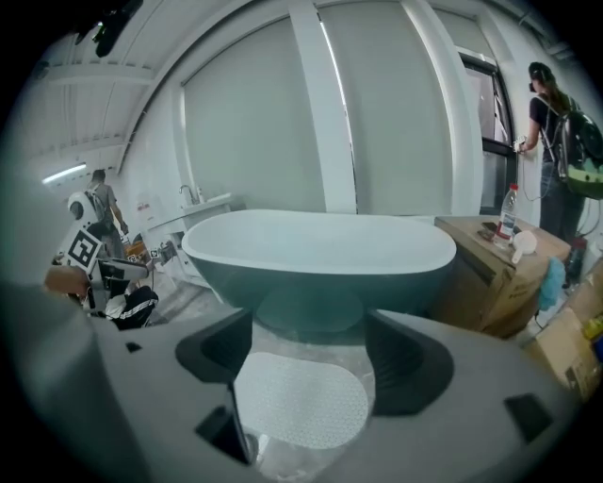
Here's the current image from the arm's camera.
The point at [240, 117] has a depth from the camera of 100.1 cm.
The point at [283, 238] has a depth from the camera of 101.3 cm.
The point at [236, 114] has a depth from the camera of 99.5 cm.
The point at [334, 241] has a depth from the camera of 92.6 cm.
